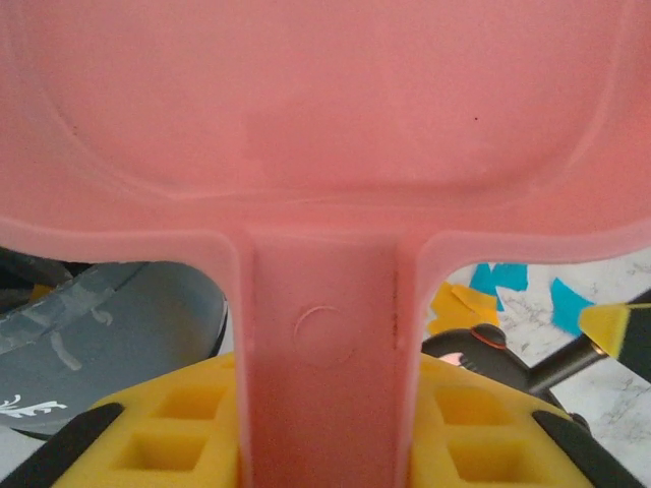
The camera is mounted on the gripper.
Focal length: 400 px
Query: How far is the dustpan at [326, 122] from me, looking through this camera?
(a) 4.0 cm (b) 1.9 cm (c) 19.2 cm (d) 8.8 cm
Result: d
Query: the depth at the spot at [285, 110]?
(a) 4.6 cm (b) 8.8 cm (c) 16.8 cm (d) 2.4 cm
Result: b
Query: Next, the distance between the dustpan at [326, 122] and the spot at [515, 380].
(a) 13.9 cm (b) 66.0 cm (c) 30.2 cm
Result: c
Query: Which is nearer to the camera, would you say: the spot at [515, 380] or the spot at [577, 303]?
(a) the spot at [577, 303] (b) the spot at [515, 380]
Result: b
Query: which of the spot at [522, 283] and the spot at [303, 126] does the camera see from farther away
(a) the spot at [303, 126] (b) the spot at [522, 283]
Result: b
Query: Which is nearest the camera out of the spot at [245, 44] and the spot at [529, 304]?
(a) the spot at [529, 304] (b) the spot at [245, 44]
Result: b
